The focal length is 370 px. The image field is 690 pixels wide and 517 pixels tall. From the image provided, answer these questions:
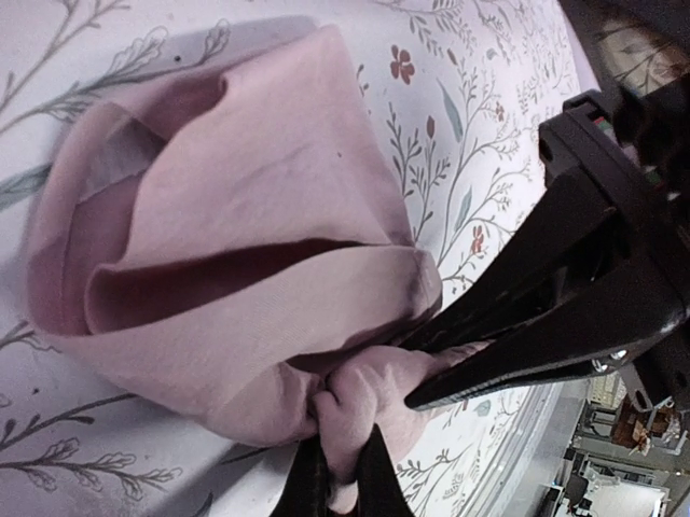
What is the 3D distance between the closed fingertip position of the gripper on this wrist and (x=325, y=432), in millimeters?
17

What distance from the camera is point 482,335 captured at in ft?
0.355

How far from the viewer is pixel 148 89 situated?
2.52 inches

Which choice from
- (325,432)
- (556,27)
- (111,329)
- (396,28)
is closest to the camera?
(111,329)

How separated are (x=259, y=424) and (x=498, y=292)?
6.9 centimetres

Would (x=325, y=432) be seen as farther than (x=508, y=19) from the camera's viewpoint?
No

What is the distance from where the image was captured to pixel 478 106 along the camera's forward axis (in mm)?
180

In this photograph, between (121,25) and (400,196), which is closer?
(121,25)

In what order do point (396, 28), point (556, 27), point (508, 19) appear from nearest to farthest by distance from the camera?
point (396, 28), point (508, 19), point (556, 27)

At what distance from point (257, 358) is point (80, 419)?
0.044 m

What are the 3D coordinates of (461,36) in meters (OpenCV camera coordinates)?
(0.065, -0.117, 0.168)

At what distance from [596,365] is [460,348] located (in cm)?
4.7

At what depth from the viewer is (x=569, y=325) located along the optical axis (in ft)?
0.248

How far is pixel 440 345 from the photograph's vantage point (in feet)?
0.340

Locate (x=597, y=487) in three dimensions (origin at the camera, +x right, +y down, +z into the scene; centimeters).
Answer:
(213.8, 195.5, 212.2)

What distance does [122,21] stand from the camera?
0.061 meters

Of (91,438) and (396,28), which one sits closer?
(91,438)

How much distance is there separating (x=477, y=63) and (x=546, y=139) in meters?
0.108

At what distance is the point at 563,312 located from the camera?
78mm

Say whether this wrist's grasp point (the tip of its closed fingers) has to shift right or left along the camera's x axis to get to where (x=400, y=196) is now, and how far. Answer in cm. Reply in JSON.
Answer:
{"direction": "right", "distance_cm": 1.9}

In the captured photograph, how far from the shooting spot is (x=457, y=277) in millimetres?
168

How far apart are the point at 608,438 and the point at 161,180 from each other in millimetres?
4979

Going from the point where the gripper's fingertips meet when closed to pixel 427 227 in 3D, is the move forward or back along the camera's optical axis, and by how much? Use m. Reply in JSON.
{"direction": "forward", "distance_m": 0.053}

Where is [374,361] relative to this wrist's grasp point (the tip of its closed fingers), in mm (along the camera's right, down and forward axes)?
(9, -23, 3)

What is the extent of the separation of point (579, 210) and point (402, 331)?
0.215 ft

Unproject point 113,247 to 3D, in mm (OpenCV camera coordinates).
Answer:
(-43, -1, 60)

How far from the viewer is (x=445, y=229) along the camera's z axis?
158 millimetres
